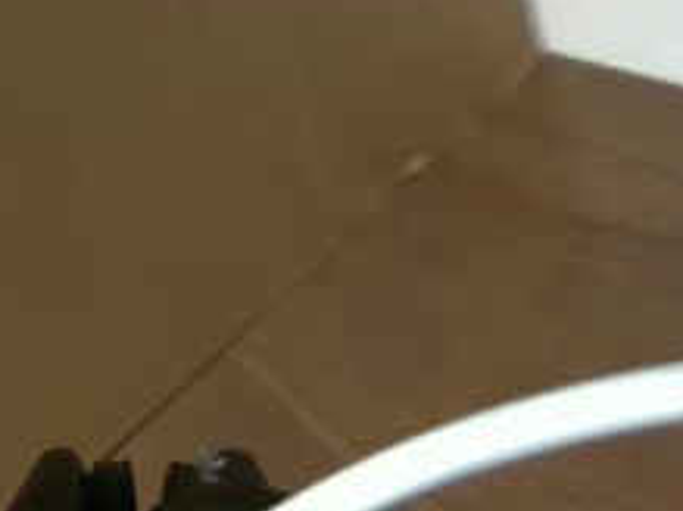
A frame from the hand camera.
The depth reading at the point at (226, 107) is 62.2 cm.
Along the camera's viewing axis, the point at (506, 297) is 65.9 cm out.
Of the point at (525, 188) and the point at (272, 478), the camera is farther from the point at (525, 188).
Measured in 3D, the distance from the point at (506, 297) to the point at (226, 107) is 20.9 cm.
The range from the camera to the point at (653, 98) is 73.8 cm.
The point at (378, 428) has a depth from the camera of 62.0 cm.
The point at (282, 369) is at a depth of 67.1 cm.
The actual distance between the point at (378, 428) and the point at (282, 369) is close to 8.3 cm.
